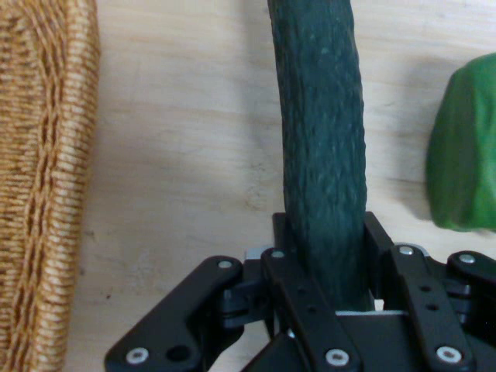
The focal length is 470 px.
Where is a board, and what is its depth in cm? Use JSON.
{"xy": [187, 154], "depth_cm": 24.1}
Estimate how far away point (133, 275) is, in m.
0.237
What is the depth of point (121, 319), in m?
0.236
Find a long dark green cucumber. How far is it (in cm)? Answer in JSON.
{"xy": [321, 147], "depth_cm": 16.4}
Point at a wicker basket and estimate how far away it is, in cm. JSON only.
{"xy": [43, 179], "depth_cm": 23.0}
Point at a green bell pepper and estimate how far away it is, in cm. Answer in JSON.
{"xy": [465, 147], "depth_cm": 19.9}
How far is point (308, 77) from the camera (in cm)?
16.4
